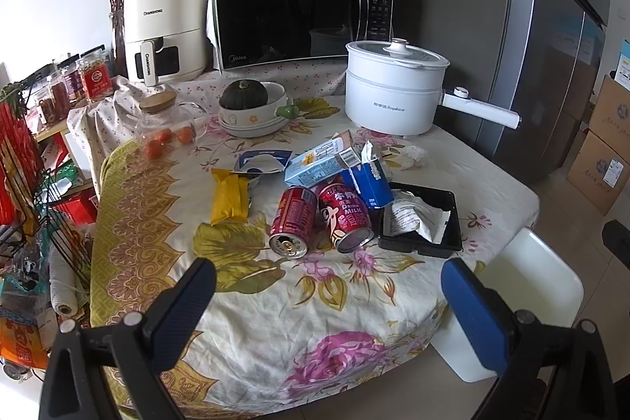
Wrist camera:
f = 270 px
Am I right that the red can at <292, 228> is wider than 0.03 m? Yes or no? Yes.
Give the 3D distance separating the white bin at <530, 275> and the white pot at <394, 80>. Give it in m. Approximately 0.503 m.
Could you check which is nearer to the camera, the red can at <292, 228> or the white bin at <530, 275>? The red can.
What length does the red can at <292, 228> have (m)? Approximately 0.095 m.
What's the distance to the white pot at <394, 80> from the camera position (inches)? Approximately 19.1 in.
